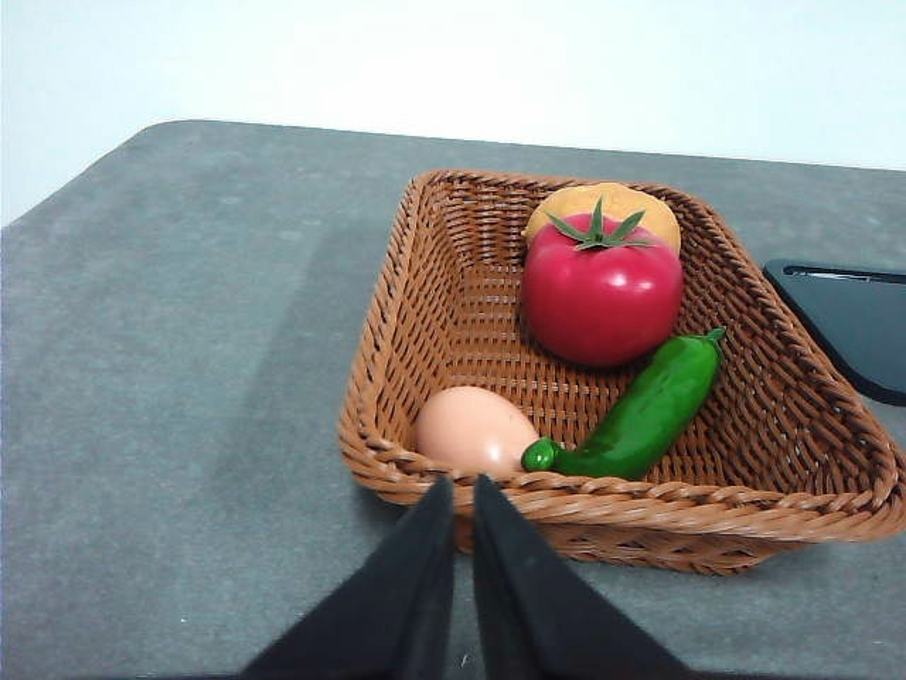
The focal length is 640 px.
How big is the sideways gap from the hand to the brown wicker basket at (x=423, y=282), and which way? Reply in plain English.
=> I'd say 0.022 metres left.
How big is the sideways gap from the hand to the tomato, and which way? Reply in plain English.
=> I'd say 0.065 metres right.
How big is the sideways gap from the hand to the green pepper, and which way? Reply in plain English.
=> I'd say 0.077 metres right.
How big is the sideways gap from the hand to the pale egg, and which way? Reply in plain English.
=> I'd say 0.004 metres right.
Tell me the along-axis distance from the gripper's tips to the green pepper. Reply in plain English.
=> Looks like 0.143 metres.
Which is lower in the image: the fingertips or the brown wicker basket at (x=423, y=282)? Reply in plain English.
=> In the image, the fingertips appear lower than the brown wicker basket at (x=423, y=282).
